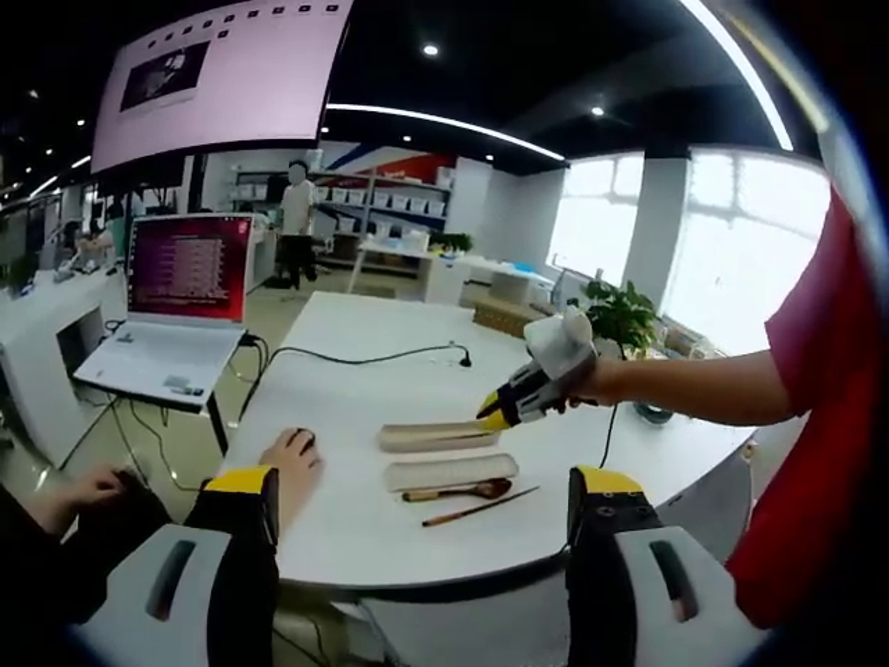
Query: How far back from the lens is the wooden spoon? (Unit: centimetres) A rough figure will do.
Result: ~44cm
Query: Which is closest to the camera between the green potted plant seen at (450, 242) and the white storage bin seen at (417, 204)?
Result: the green potted plant
